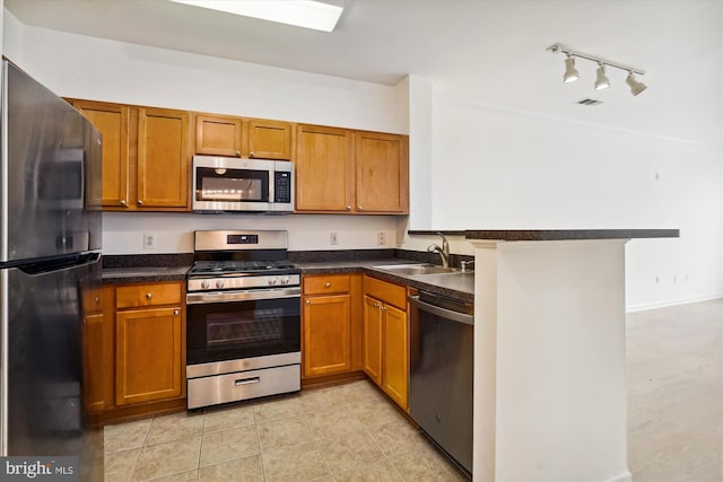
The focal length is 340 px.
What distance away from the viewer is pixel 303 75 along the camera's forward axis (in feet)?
10.0

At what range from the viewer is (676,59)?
9.40 ft

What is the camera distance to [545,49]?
268 centimetres

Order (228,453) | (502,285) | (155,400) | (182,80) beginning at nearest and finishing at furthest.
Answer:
(502,285) → (228,453) → (155,400) → (182,80)

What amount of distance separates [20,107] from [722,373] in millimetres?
4557

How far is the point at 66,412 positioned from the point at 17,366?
0.33 m

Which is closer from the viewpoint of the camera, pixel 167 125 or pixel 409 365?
pixel 409 365

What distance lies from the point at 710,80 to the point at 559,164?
4.77ft

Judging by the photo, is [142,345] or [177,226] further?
[177,226]

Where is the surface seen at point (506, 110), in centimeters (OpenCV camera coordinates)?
(171, -154, 395)

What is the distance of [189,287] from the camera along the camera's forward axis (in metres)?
2.20

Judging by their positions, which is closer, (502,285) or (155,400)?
(502,285)

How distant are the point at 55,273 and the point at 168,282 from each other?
4.10 feet

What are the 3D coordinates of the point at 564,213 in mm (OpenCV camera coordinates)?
(2612, -349, 4328)

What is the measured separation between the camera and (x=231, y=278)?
7.48 feet

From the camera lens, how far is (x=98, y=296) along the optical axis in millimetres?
1445

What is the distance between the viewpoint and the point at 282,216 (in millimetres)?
3033

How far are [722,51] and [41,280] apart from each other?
4585 millimetres

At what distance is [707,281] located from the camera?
18.5 feet

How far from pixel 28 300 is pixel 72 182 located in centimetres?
43

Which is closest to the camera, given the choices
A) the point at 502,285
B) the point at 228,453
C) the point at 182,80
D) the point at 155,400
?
the point at 502,285

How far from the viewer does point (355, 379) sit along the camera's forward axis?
2713 millimetres

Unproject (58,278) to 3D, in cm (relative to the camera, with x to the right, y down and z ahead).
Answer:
(-92, 11, 102)
